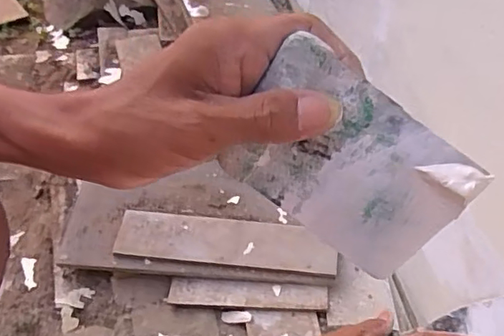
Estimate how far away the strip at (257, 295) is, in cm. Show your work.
Edges: (168, 290), (328, 300)
True span ≈ 19.8 cm
Span in pixels = √((328 − 168)² + (300 − 290)²) = 160 px
Focal length ≈ 540 px
Depth = focal length × true span ÷ span in pixels = 540 × 19.8 ÷ 160 = 66.8 cm
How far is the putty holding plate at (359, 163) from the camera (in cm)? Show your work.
Edges: (266, 69), (457, 218)
True span ≈ 11.3 cm
Span in pixels = √((457 − 266)² + (218 − 69)²) = 242 px
Depth = focal length × true span ÷ span in pixels = 540 × 11.3 ÷ 242 = 25.2 cm
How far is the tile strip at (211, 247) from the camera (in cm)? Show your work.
Edges: (119, 230), (337, 254)
True span ≈ 28.3 cm
Span in pixels = √((337 − 119)² + (254 − 230)²) = 219 px
Depth = focal length × true span ÷ span in pixels = 540 × 28.3 ÷ 219 = 69.8 cm
